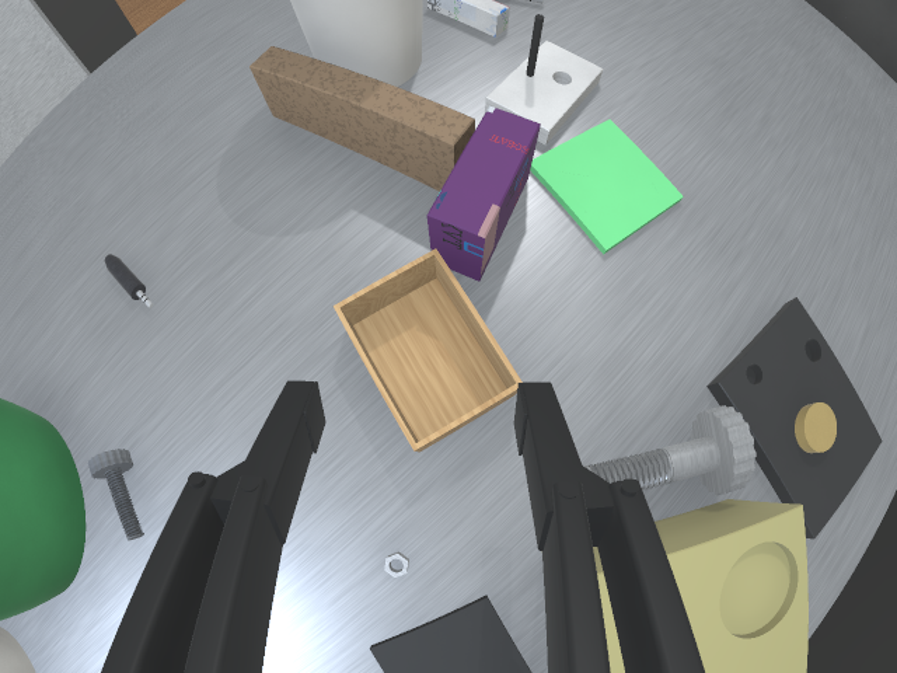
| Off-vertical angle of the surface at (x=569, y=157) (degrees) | 90 deg |
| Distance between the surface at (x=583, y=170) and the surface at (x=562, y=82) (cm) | 6.8cm |
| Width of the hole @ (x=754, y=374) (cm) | 1.0cm |
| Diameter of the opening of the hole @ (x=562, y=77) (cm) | 1.2cm |
